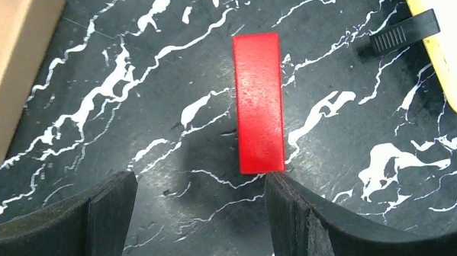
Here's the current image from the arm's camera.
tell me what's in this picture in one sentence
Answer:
a long block lies on a dark marbled surface with two gripper fingers at the bottom, a tan object along the left edge and part of another object at the top right.
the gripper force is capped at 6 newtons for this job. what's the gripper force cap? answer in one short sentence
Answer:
the gripper force is capped at 6 newtons.
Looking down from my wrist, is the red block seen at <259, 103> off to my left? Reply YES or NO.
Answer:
NO
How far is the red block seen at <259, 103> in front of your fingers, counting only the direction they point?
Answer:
5.5 centimeters
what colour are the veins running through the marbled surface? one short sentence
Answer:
the veins are white.
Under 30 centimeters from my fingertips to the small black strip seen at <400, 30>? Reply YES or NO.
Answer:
YES
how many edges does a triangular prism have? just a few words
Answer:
nine edges
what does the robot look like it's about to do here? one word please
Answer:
grasping
